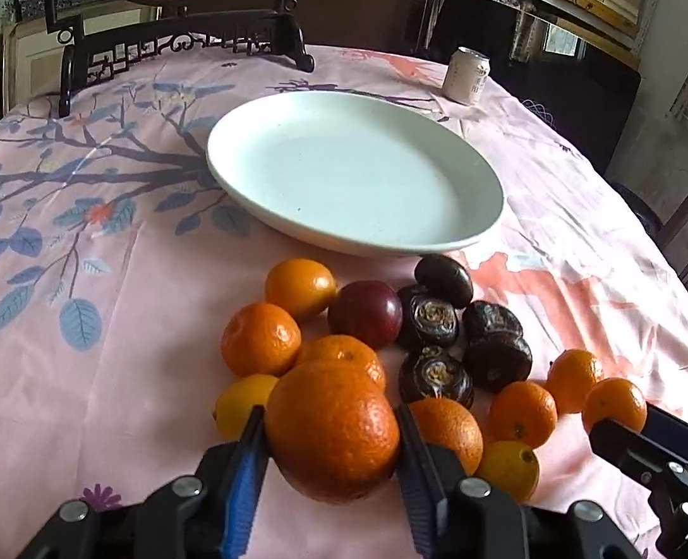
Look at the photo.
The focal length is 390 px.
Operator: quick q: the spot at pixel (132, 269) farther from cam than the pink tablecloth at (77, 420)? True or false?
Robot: true
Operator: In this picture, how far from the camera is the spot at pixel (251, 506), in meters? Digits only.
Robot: 0.079
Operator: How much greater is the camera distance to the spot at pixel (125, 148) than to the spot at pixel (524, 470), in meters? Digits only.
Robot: 0.186
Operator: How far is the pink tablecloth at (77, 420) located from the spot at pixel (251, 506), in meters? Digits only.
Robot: 0.138
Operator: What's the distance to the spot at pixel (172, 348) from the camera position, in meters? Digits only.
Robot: 0.197
